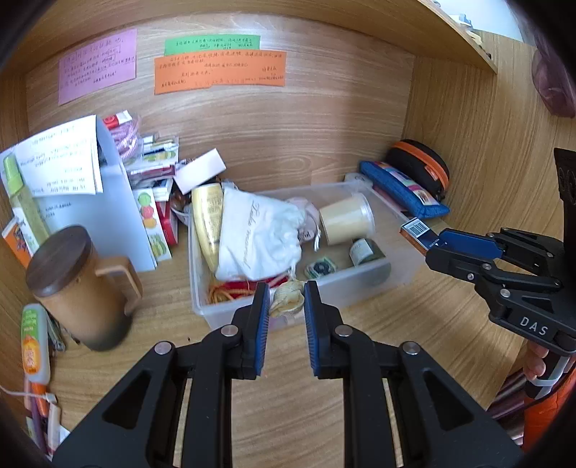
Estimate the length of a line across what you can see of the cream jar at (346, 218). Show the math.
True size ≈ 6.8 cm
Endpoints: (322, 224), (372, 212)
Size in pixels = sqrt((372 - 322)^2 + (224 - 212)^2) = 51 px
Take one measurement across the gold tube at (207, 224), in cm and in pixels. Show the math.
True size ≈ 9.3 cm
Endpoints: (207, 184), (207, 265)
Size in pixels = 265 - 184 = 81 px
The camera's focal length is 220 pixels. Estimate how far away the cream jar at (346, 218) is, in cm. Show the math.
Distance = focal length * true size / size in pixels = 220 * 6.8 / 51 = 29.3 cm
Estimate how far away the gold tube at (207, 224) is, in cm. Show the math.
Distance = focal length * true size / size in pixels = 220 * 9.3 / 81 = 25.3 cm
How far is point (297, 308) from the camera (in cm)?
12.2
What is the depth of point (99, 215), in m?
0.193
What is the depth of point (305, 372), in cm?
18.0
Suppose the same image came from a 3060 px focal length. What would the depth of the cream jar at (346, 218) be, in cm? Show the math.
Distance = focal length * true size / size in pixels = 3060 * 6.8 / 51 = 408.0 cm
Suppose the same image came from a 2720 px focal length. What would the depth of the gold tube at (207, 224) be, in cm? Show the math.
Distance = focal length * true size / size in pixels = 2720 * 9.3 / 81 = 312.3 cm
